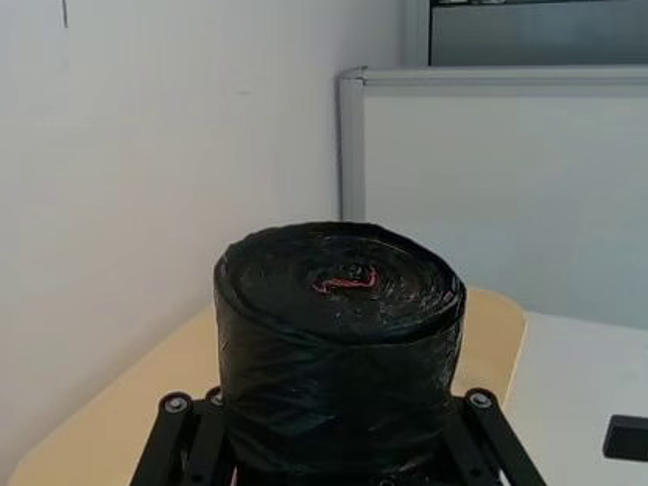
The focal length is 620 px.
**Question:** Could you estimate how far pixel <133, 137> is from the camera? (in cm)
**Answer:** 44.8

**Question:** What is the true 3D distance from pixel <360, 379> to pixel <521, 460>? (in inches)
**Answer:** 2.0

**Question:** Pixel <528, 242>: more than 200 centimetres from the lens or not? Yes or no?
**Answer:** No

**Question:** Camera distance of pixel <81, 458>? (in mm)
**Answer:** 391

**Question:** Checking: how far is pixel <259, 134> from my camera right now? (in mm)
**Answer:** 618

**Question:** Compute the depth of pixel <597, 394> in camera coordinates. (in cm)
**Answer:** 60.5

